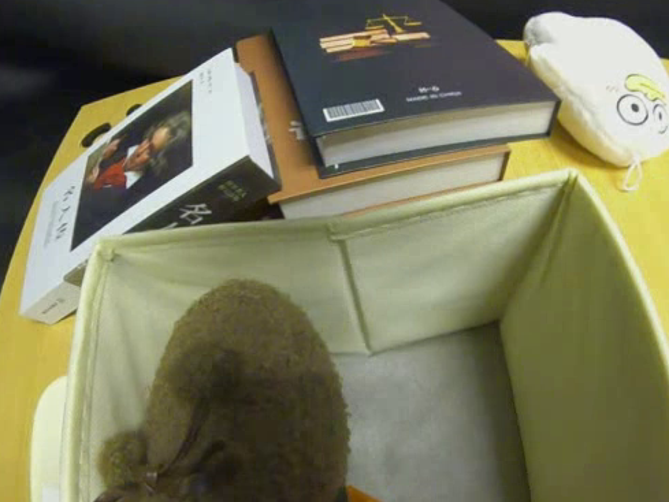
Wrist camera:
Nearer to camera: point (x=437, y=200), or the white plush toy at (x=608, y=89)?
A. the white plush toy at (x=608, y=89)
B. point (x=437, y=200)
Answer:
B
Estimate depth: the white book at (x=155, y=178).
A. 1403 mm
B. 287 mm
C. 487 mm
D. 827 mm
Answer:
B
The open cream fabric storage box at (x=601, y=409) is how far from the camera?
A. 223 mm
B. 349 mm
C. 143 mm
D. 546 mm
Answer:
C
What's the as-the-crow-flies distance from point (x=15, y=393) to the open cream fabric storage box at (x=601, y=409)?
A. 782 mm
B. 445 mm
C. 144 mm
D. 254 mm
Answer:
B
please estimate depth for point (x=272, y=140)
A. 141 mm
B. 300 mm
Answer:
B
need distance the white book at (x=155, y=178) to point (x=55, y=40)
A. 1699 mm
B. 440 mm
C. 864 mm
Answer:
B
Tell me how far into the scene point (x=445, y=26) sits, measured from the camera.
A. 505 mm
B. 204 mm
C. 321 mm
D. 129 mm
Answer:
C
